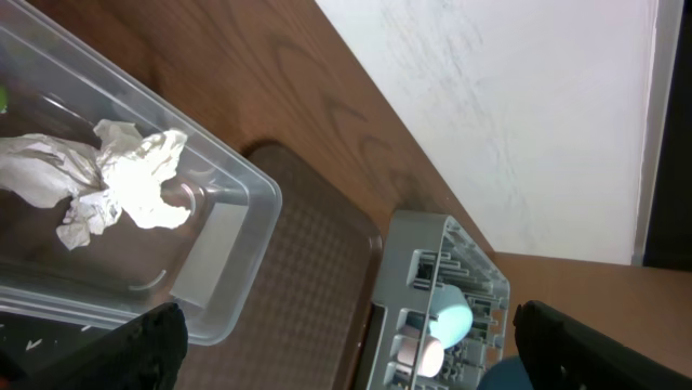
Along the direction of approach, how far does the white tissue @ <54, 168> lie ahead of the tips? Tell me briefly.
Answer:
Approximately 0.135 m.
In this wrist-cam shot, is the white tissue @ <54, 168> on the left or the right side of the fingers? Tell me briefly.
Answer:
Left, I think.
